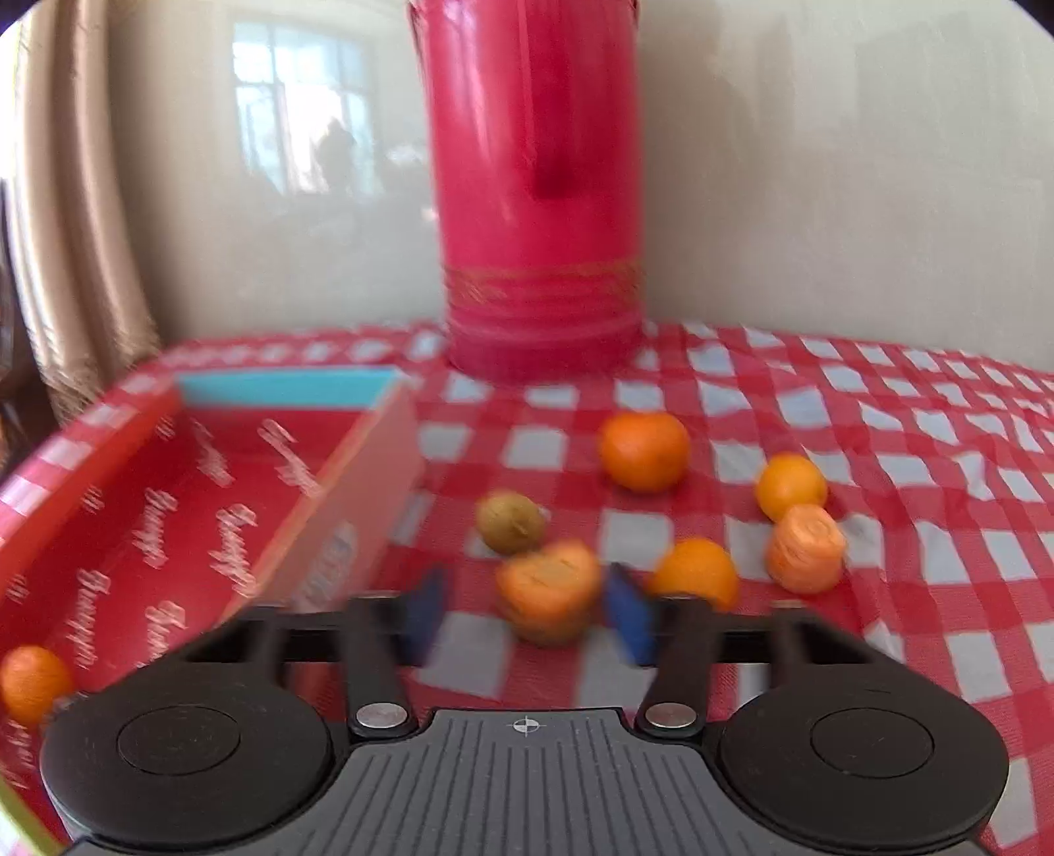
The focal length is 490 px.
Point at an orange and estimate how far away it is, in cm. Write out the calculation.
Location: (645, 450)
Endpoints: (599, 453), (690, 453)
Apparent size = 690 - 599 = 91 px
Physical size ~ 4.1 cm
Distance from the camera = focal length * physical size / apparent size = 490 * 4.1 / 91 = 22.1 cm
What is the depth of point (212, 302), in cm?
49.6
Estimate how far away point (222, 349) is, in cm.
44.7
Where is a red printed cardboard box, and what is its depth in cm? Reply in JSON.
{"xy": [195, 494], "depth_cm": 23.8}
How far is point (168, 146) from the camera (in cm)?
38.6
